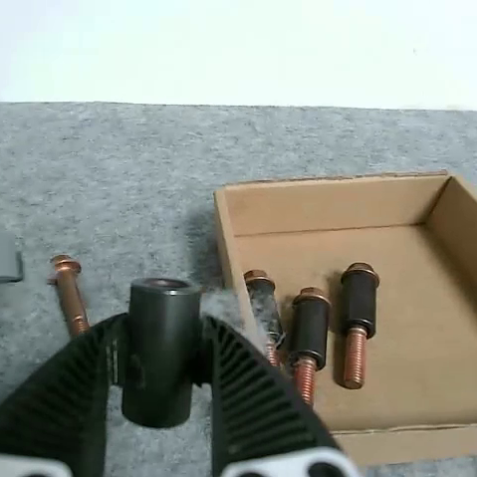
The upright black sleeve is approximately 0.019 metres in width.
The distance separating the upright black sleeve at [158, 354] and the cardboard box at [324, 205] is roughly 0.198 metres.
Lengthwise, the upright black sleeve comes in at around 0.039 metres.
